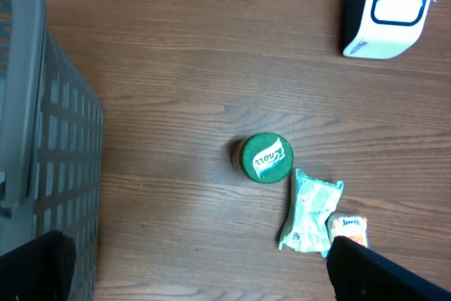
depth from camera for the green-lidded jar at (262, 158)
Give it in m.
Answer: 0.335 m.
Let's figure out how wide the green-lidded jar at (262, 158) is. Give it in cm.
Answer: Somewhere near 6.7 cm.
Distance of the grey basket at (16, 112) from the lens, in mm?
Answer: About 148 mm.
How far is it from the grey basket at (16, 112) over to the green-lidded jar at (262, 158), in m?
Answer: They're about 0.261 m apart.
